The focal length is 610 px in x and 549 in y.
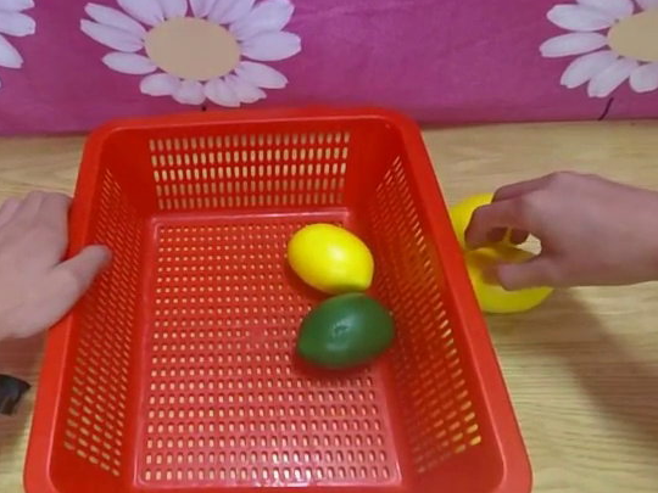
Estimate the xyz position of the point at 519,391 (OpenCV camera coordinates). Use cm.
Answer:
(13.5, 11.8, 48.5)

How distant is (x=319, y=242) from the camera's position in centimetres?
49.1

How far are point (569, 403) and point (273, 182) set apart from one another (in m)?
0.30

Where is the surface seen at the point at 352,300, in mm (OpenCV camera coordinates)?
(15, 44, 458)

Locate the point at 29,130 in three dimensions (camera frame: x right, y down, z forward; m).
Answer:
(-0.316, -0.139, 0.603)

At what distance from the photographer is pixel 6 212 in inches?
15.72

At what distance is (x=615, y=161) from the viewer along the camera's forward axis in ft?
2.16

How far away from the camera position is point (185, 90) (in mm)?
562

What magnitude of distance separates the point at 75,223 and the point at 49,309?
0.280 ft

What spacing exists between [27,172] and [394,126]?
1.198 feet

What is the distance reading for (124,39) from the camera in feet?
1.62

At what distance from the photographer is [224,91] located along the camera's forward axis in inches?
22.27

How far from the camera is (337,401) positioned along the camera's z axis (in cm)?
46.0

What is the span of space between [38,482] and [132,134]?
30.0 centimetres

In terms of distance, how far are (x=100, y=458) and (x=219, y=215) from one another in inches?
10.60

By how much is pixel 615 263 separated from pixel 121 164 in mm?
348

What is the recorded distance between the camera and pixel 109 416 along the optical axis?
392mm

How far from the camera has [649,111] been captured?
2.239 feet
